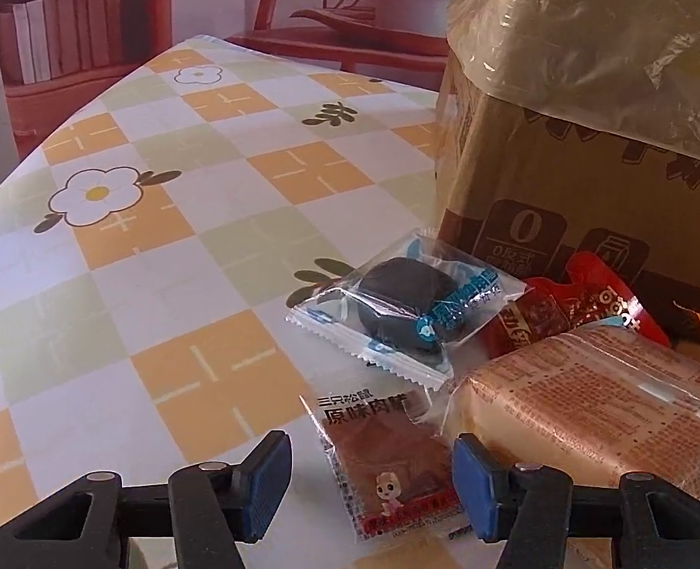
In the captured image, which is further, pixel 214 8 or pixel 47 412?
pixel 214 8

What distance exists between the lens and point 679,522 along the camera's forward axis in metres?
0.070

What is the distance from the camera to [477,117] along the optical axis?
7.49 inches

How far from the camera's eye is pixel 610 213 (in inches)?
7.93

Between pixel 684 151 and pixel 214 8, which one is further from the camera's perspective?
pixel 214 8

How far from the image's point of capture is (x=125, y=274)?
0.221 meters

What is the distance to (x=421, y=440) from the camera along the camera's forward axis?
0.180 m

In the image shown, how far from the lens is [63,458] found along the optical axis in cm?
15.6

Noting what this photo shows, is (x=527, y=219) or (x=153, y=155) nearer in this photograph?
(x=527, y=219)

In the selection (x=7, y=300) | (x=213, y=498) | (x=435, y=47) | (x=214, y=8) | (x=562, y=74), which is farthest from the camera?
(x=435, y=47)

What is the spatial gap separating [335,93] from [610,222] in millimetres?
254

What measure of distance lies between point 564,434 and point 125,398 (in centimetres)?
15.3

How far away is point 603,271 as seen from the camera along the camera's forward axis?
0.693 feet

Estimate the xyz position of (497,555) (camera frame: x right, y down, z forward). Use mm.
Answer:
(50, 92, 152)

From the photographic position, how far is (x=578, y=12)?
14.8cm

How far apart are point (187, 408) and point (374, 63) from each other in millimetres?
589

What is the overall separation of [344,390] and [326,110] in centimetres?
23.7

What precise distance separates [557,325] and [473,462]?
4.62 inches

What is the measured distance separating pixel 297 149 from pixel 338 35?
376 mm

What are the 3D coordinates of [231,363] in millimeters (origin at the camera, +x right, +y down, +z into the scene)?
(-47, 31, 196)

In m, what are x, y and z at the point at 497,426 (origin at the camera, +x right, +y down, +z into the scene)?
(0.046, 0.044, 0.151)

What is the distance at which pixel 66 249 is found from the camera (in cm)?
22.9

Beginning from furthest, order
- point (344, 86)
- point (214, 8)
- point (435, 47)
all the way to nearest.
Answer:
point (435, 47), point (214, 8), point (344, 86)
